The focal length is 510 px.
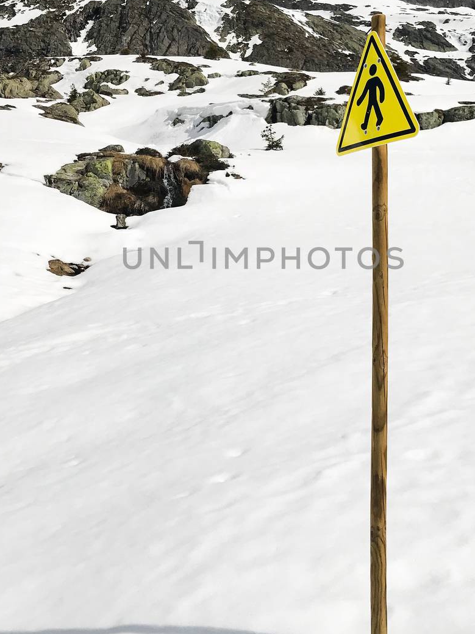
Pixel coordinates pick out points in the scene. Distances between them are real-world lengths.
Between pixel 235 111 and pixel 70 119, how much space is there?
1362cm

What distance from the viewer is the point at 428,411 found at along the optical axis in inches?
196

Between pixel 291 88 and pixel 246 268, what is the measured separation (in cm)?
3705

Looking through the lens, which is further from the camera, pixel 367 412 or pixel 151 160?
pixel 151 160

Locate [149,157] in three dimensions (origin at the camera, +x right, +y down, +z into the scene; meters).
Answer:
(-4.64, -8.37, 26.18)

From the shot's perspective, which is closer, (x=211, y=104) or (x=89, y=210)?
(x=89, y=210)

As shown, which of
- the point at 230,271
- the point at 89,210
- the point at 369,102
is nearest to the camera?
the point at 369,102

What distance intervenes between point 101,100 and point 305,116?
22.2 meters

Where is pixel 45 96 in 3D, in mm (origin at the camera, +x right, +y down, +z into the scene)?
(-19513, -22312, 50422)

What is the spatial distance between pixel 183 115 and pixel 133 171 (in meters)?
19.4

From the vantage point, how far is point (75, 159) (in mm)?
25467

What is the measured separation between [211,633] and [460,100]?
45.9 m

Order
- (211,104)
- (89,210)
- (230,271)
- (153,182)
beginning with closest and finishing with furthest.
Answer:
(230,271) < (89,210) < (153,182) < (211,104)

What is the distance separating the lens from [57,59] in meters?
63.6

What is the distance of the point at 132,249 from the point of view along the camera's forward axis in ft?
56.7

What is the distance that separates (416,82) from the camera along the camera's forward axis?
4907 cm

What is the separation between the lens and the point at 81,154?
26.2 m

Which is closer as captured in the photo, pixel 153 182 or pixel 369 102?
pixel 369 102

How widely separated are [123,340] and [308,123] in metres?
32.3

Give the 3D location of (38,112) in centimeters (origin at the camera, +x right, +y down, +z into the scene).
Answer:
(-1645, -1688, 4127)

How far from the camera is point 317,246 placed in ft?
47.9

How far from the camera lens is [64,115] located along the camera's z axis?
4080 centimetres

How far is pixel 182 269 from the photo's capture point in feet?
46.6
